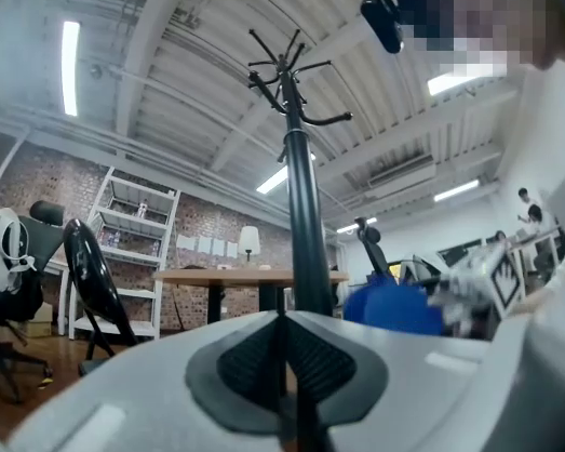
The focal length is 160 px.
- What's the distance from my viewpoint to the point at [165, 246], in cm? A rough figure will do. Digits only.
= 160
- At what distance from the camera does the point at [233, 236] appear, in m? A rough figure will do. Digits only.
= 2.98
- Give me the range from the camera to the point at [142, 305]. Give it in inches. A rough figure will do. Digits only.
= 61
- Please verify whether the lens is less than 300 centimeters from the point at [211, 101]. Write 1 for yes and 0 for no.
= 1
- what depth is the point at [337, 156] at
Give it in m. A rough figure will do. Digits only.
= 2.71
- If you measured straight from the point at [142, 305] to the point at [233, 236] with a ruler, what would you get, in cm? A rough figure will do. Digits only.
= 188
